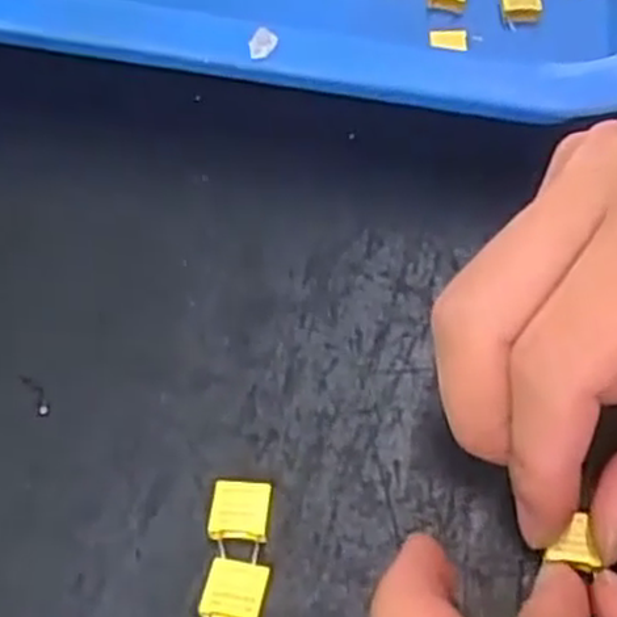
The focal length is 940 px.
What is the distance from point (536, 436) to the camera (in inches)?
7.77

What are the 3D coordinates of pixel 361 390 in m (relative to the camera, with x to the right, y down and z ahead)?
(0.014, 0.021, 0.243)

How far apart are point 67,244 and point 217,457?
77 millimetres

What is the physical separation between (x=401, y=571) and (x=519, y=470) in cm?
4.1

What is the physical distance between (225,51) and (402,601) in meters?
0.154

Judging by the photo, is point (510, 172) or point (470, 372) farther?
point (510, 172)

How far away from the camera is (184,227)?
0.273m

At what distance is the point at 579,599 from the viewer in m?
0.198

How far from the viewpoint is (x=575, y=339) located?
0.190m

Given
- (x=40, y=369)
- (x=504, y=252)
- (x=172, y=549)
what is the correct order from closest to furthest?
(x=504, y=252), (x=172, y=549), (x=40, y=369)

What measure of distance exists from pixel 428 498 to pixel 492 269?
0.060 m

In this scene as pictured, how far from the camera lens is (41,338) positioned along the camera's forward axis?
25.4 centimetres

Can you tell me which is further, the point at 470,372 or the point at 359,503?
the point at 359,503

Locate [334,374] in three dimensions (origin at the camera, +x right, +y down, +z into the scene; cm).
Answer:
(0.7, 1.7, 24.6)

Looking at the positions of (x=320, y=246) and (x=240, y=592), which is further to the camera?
(x=320, y=246)

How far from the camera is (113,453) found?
23.9cm

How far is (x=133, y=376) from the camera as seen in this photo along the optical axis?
249 mm

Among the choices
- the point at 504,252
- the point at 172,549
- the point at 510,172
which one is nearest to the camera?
the point at 504,252

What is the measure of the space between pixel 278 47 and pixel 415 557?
141mm

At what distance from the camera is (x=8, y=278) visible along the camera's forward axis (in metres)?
0.264

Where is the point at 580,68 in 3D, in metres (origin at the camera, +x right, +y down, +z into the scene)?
(0.074, -0.065, 0.245)

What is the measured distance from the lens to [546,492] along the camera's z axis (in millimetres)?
203

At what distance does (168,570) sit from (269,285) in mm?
79
